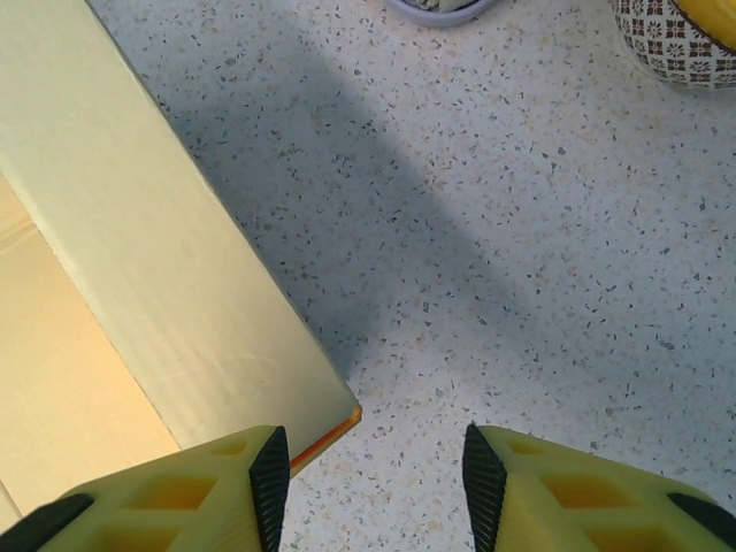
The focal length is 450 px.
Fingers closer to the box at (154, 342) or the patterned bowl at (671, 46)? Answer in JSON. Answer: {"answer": "box"}
